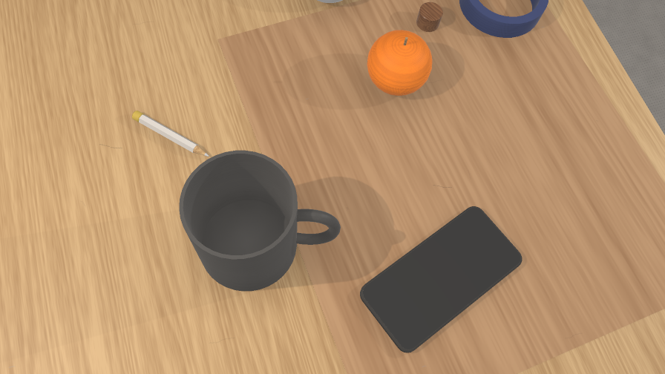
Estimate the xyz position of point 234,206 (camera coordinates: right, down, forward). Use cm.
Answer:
(-9.3, 1.9, 54.7)

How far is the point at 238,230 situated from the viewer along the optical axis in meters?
0.538

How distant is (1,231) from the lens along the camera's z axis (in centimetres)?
52.9

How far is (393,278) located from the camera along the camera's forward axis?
20.66 inches

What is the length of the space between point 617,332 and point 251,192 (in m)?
0.357

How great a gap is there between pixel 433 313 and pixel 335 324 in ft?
0.288

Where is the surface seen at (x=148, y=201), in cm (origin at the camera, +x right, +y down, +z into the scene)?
(-17.4, 1.4, 54.9)

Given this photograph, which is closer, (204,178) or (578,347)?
(204,178)

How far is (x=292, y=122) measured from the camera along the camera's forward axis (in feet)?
1.942

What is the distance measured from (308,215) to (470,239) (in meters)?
0.174

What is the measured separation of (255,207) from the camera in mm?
548

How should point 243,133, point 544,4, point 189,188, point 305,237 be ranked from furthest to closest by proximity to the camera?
1. point 544,4
2. point 243,133
3. point 305,237
4. point 189,188

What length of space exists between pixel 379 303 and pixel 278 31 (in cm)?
31.7

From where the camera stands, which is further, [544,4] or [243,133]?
[544,4]

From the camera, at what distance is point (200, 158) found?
57.0 cm

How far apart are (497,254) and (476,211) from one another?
4.5 centimetres

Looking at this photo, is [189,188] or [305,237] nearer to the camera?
[189,188]

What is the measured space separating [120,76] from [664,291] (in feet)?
1.894

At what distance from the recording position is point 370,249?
1.782 feet

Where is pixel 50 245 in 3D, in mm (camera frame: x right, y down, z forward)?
(-257, 53, 526)

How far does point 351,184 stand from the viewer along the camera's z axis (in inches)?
22.38

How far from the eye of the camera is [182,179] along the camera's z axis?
560 millimetres

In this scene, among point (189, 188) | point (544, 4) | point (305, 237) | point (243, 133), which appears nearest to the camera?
point (189, 188)
